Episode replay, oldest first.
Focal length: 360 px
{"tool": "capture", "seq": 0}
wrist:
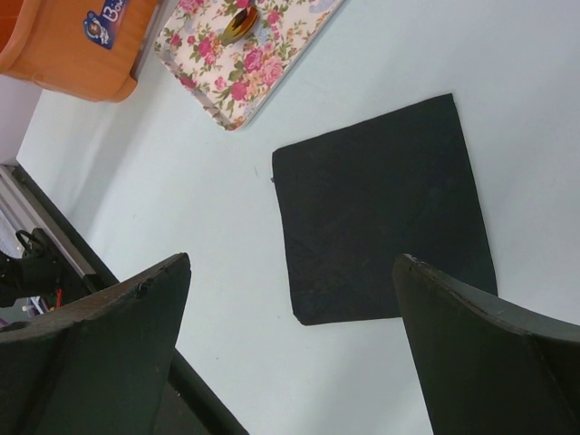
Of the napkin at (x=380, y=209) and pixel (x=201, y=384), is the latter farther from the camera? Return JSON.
{"value": true}
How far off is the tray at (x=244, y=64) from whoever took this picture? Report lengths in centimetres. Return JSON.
{"value_cm": 44}
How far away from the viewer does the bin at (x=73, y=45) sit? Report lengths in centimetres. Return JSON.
{"value_cm": 43}
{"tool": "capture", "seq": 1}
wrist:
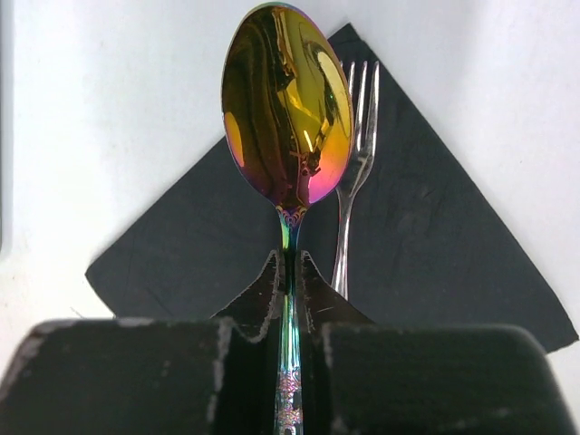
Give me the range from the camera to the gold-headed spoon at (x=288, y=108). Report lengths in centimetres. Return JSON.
{"value_cm": 11}
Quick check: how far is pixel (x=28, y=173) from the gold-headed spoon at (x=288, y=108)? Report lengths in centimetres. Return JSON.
{"value_cm": 17}
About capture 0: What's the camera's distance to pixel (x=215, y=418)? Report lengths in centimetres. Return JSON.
{"value_cm": 43}
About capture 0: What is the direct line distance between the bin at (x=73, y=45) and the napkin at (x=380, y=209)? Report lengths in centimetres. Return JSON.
{"value_cm": 42}
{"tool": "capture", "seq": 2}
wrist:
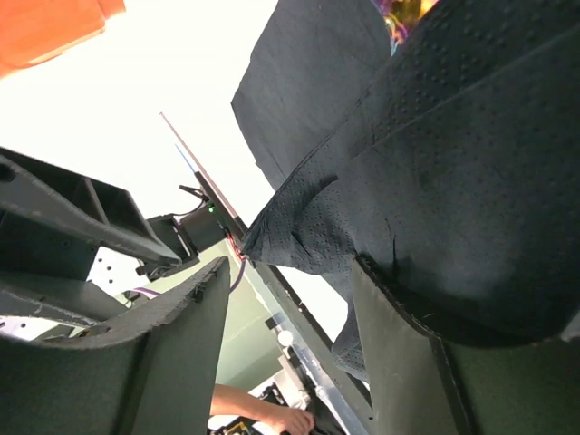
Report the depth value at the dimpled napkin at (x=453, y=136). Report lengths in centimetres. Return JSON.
{"value_cm": 7}
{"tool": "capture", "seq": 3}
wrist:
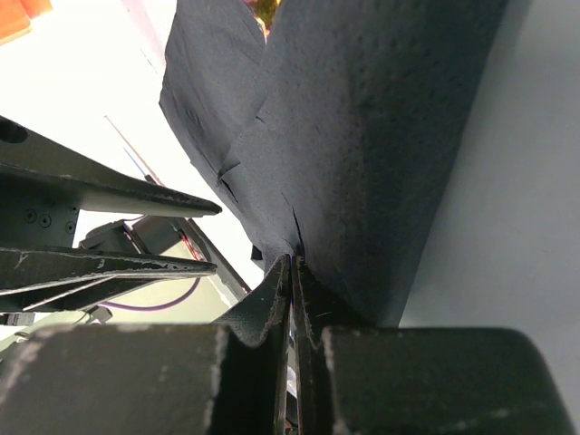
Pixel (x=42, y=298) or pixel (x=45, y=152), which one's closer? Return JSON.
{"value": "pixel (x=45, y=152)"}
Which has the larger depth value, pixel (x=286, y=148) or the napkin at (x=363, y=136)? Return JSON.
{"value": "pixel (x=286, y=148)"}
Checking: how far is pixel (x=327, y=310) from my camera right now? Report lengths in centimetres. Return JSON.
{"value_cm": 9}
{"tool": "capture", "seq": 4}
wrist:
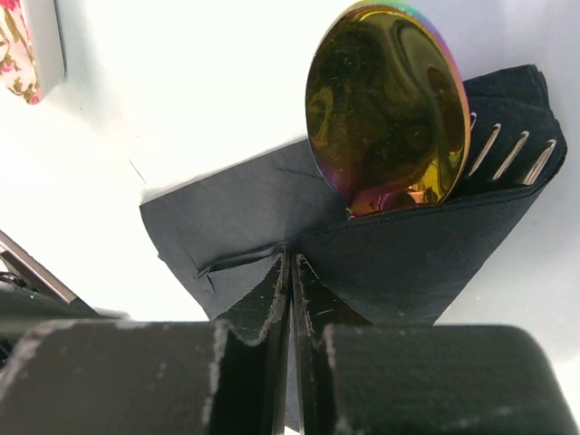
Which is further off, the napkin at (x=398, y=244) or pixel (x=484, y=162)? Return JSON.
{"value": "napkin at (x=398, y=244)"}
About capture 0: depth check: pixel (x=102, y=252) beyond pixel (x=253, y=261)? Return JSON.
{"value": true}
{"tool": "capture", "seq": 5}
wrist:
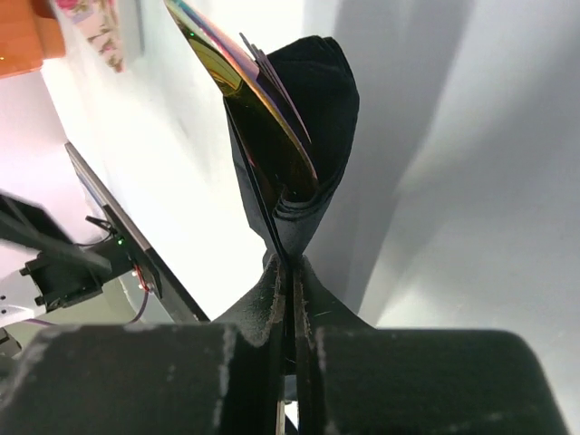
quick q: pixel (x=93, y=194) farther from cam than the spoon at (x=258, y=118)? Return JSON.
{"value": true}
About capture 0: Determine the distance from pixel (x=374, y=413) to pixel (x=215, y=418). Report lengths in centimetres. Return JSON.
{"value_cm": 20}
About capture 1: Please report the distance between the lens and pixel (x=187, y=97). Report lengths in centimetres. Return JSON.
{"value_cm": 17}
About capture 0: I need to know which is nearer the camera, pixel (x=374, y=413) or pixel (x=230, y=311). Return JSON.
{"value": "pixel (x=374, y=413)"}
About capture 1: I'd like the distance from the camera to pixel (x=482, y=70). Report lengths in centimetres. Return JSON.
{"value_cm": 16}
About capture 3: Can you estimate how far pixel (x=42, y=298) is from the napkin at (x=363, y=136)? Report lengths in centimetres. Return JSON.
{"value_cm": 16}
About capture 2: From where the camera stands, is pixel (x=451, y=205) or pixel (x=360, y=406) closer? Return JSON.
{"value": "pixel (x=451, y=205)"}
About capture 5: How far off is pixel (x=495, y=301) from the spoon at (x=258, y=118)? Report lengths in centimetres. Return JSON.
{"value_cm": 10}
